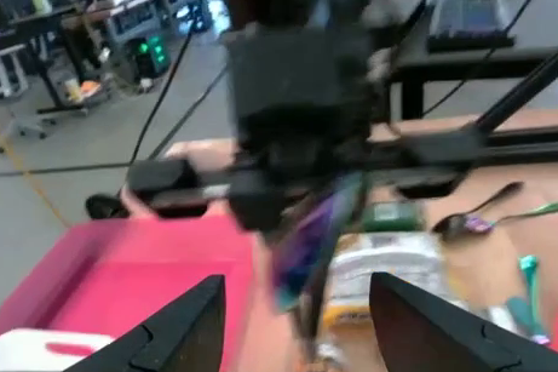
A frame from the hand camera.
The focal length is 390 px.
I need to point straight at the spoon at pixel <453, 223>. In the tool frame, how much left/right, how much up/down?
right by 220 mm and down by 111 mm
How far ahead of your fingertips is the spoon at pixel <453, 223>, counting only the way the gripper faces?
339 mm
